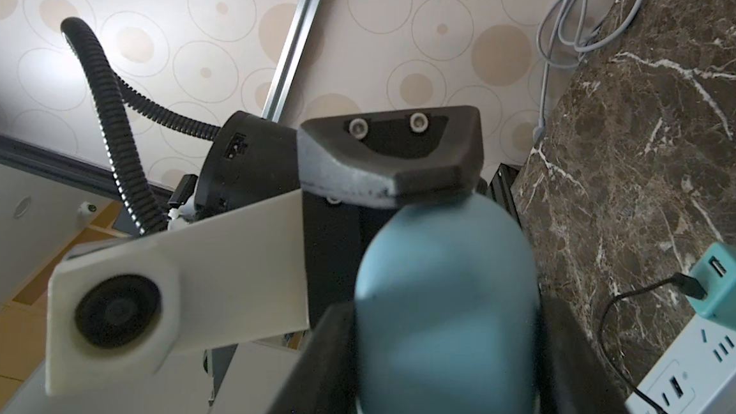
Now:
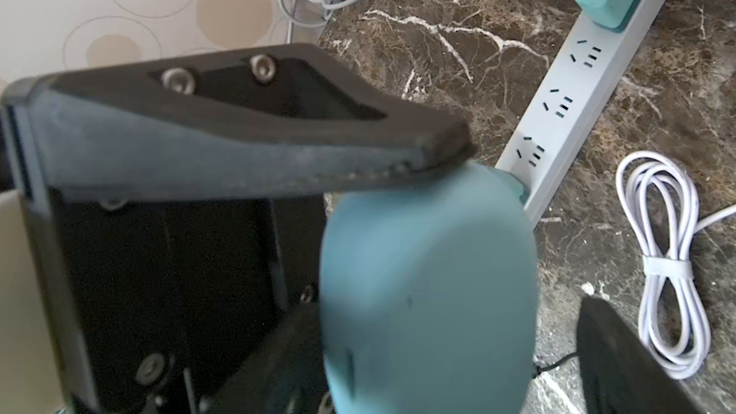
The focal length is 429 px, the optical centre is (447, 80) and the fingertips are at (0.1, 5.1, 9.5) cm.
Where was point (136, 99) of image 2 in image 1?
[319, 134]
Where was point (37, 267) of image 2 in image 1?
[303, 233]
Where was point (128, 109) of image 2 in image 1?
[315, 140]
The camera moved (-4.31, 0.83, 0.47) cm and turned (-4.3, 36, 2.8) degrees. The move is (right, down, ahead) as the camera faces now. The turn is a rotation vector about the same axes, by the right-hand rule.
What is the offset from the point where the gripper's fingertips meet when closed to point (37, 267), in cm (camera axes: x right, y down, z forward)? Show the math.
Same point in image 1: (303, 233)
Lens distortion: small
With the camera's turn undone = (303, 233) rotated by (4.3, -36, -2.8) degrees = (-124, 296)
Parallax in x = -124 - 37 = -161 px
Pixels from centre = -124 - 447 = -571 px
Depth = (focal length × move right - pixels from centre × move ahead) / parallax = (429 × (-4.31) - (-571) × 0.47) / (-161) = (-1848.99 - (-268.37)) / (-161) = -1580.62 / (-161) = 9.8 cm
Right of the camera ≈ -9.4 cm
Down from the camera ≈ 4.0 cm
Offset = (right, down, depth) - fingertips = (-9.4, 4.0, 9.8) - (0.1, 5.1, 9.5) = (-9.5, -1.1, 0.3) cm
Is that point where the fingertips would close? no
